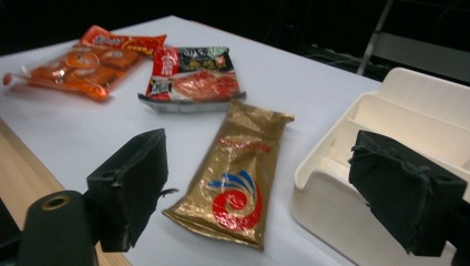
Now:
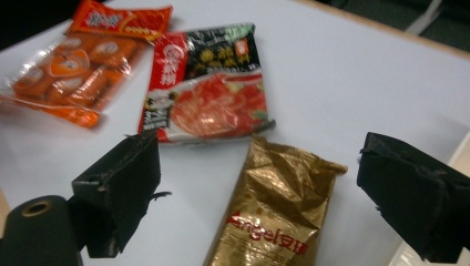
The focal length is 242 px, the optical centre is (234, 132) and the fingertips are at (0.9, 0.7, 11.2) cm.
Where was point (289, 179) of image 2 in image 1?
[256, 123]
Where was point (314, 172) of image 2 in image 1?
[272, 122]
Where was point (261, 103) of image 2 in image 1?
[235, 86]
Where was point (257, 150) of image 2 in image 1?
[234, 109]
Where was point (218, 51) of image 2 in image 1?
[202, 62]
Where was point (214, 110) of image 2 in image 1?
[204, 84]
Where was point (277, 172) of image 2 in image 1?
[248, 120]
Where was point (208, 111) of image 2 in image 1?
[200, 85]
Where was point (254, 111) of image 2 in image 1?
[231, 88]
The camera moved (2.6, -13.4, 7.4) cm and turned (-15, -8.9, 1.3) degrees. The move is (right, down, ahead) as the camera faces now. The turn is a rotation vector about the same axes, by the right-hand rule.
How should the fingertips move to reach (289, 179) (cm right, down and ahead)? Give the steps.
In image 1: (256, 123)
Lens distortion: small
Without the rotation = (256, 123) rotated by (15, 8.9, -1.3) degrees = (296, 55)
Shift in y = 55 - 179 = -124 px
Pixels from centre = 55 - 132 = -77 px
Depth = (focal length * move down - pixels from centre * move ahead) / shift = (242 * (-13.4) - (-77) * 7.4) / (-124) = (-3242.8 - (-569.8)) / (-124) = -2673 / (-124) = 21.6 cm
Right of the camera = (x - centre x) * depth / focal length = (289 - 234) * 21.6 / 242 = 4.9 cm
Down from the camera = (y - centre y) * depth / focal length = (179 - 132) * 21.6 / 242 = 4.2 cm
From the fingertips = (right, down, depth) - fingertips = (4.9, 4.2, 21.6) - (0.9, 0.7, 11.2) = (4.0, 3.5, 10.4) cm
Is that point where the fingertips would close? no
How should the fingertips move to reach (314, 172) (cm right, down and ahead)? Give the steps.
In image 1: (272, 122)
Lens distortion: small
Without the rotation = (272, 122) rotated by (15, 8.9, -1.3) degrees = (314, 53)
Shift in y = 53 - 172 = -119 px
Pixels from centre = 53 - 132 = -79 px
Depth = (focal length * move down - pixels from centre * move ahead) / shift = (242 * (-13.4) - (-79) * 7.4) / (-119) = (-3242.8 - (-584.6)) / (-119) = -2658.2 / (-119) = 22.3 cm
Right of the camera = (x - centre x) * depth / focal length = (314 - 234) * 22.3 / 242 = 7.4 cm
Down from the camera = (y - centre y) * depth / focal length = (172 - 132) * 22.3 / 242 = 3.7 cm
From the fingertips = (right, down, depth) - fingertips = (7.4, 3.7, 22.3) - (0.9, 0.7, 11.2) = (6.5, 3.0, 11.1) cm
Is that point where the fingertips would close? no
